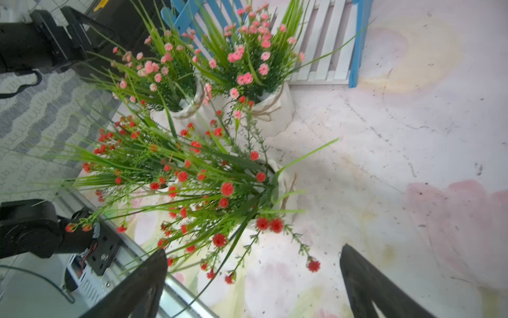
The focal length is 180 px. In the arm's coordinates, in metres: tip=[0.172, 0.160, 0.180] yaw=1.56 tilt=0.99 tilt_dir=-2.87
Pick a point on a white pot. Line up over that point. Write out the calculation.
White pot: at (272, 111)
Spot straight below the gripper: (301, 255)
Offset right in the image ≈ -0.014 m
Offset up in the image ≈ 0.183 m
Image right, in the arm's axes = (cos(yaw), sin(yaw)) = (cos(1.56), sin(1.56)) = (0.011, 1.000)
Image up, in the arm's axes = (-sin(yaw), cos(yaw)) = (-1.000, 0.011)
Move = offset right · image right + offset up · image up = -0.014 · (0.011, 1.000) + 0.183 · (-1.000, 0.011) = (-0.183, -0.012) m
Goal = tip + move = (0.172, 0.160) + (-0.183, -0.012) = (-0.011, 0.148) m
Length of the move = √((-0.183)² + (-0.012)²) = 0.183 m
Lined up before moving (within 0.02 m)? 0.183 ≥ 0.02, so no
